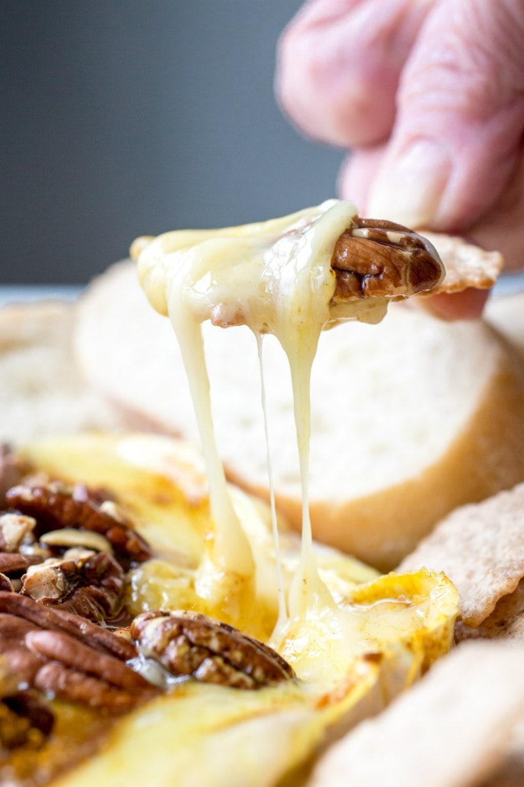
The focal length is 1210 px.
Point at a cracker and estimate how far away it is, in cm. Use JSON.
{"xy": [464, 264], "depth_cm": 24.7}
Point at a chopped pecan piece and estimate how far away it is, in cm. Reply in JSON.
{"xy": [207, 649], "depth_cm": 19.5}
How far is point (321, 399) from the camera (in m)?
0.32
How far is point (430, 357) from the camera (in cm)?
31.5
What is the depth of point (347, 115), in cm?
36.7
